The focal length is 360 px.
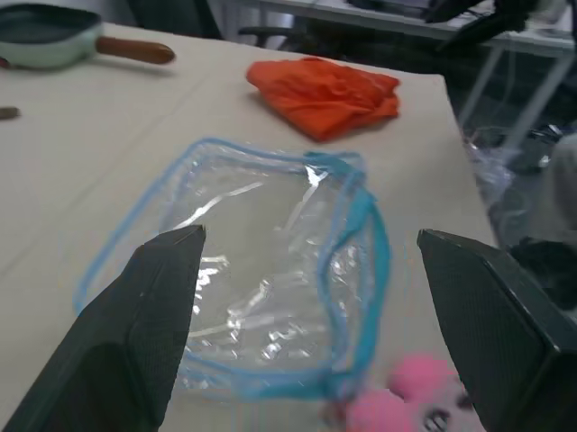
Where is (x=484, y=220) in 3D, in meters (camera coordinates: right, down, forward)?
(0.212, 0.004, 0.382)

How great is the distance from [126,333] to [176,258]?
2.3 centimetres

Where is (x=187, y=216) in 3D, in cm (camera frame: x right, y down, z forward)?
(-9.3, -0.1, 32.8)

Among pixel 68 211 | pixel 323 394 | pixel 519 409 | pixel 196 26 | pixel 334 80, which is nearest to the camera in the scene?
pixel 519 409

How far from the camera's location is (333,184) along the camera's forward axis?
1.224ft

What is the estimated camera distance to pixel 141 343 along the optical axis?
0.199 ft

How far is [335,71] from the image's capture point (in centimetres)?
51.7

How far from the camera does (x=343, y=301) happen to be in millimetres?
256

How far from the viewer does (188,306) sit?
3.40 inches

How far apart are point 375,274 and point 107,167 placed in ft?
0.98

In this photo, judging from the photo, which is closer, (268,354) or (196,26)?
(268,354)

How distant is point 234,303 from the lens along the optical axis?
25.1 centimetres

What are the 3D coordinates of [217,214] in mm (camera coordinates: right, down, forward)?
(-66, -3, 332)

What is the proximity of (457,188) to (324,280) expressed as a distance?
226mm

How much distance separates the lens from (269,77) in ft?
1.65

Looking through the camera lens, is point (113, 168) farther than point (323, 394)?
Yes

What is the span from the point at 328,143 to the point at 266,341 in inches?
11.32

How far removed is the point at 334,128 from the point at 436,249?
385mm

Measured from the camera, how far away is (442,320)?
0.287 ft

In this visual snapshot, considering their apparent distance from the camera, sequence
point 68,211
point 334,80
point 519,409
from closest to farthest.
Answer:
1. point 519,409
2. point 68,211
3. point 334,80

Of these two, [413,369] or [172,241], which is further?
[413,369]

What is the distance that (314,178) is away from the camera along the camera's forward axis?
0.38 meters
